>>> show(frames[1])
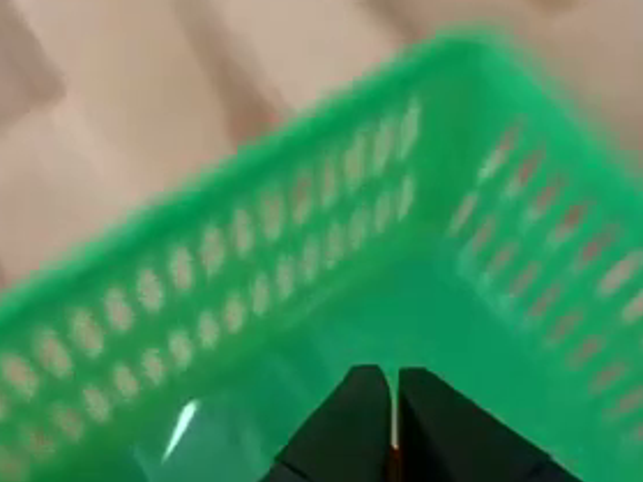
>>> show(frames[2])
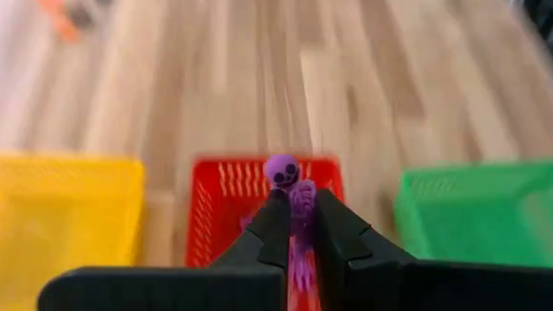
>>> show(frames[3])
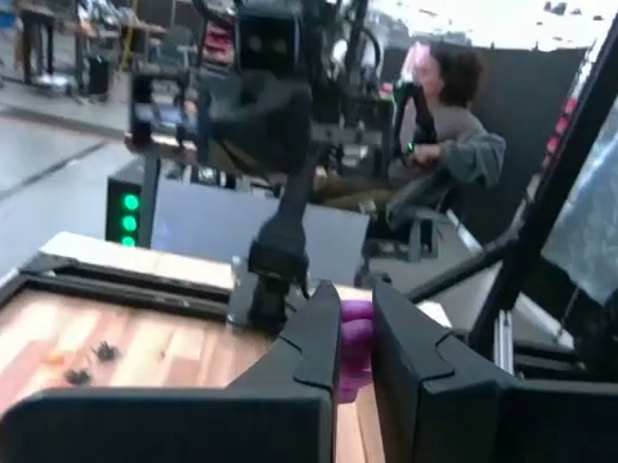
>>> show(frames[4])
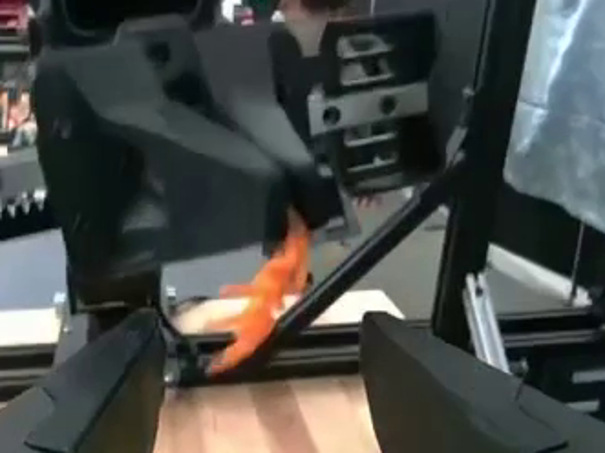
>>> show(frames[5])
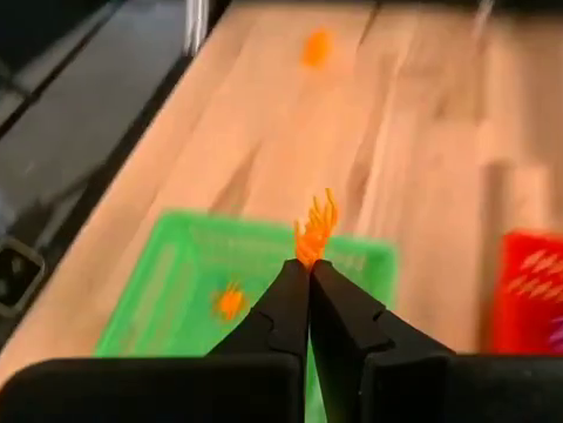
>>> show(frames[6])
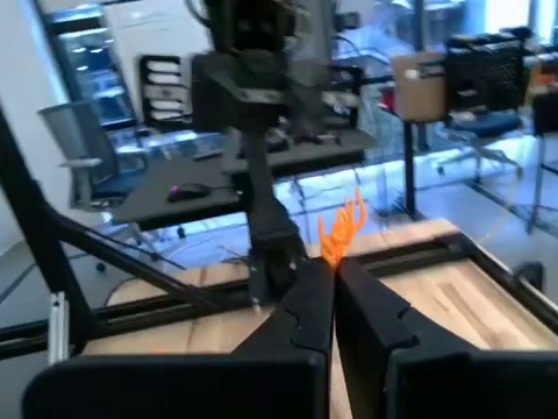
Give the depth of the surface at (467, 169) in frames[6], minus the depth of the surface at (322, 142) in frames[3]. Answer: 119in.
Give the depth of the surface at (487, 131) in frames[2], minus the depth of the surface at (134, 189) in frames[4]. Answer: 7in.
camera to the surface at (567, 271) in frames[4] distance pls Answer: 110in.
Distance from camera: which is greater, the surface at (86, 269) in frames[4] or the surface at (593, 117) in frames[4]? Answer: The surface at (593, 117) in frames[4].
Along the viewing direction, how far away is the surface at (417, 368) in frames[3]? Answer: 3in.
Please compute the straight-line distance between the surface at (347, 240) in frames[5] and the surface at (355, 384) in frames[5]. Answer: 7in.
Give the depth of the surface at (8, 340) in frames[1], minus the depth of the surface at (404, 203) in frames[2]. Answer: -5in.
